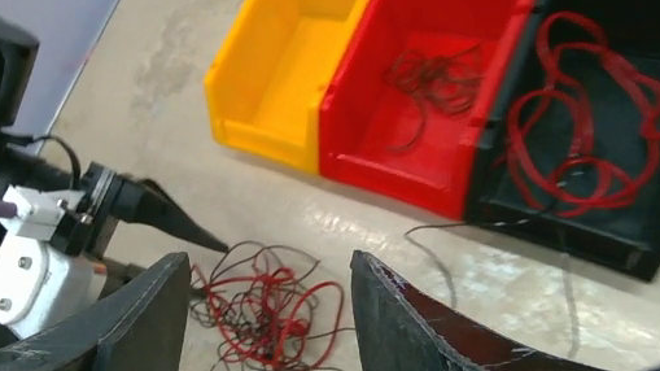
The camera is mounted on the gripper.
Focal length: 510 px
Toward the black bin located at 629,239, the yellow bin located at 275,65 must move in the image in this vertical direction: down.
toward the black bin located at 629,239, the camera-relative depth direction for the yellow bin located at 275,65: closer
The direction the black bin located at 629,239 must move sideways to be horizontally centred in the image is left.
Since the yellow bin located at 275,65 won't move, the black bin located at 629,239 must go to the left in the image to meet it.
